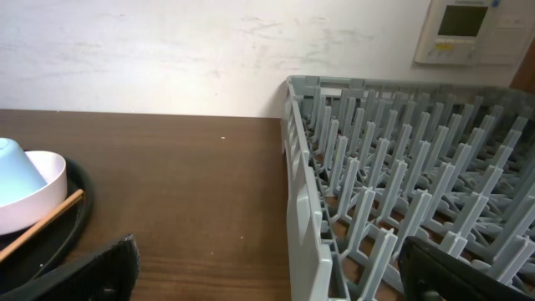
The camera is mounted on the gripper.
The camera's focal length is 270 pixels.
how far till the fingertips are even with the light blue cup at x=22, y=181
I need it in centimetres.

18.9 cm.

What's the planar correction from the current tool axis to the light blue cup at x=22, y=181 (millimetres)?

Left 277 mm, down 88 mm.

